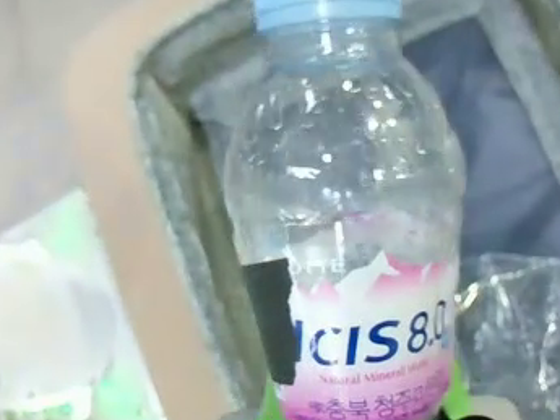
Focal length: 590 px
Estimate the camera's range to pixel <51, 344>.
49.5 cm.
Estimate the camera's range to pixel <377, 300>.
9.4 cm.
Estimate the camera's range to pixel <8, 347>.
44.3 cm.
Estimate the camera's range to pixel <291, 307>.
9.9 cm.
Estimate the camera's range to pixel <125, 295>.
39.4 cm.
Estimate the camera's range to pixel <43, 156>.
157.3 cm.
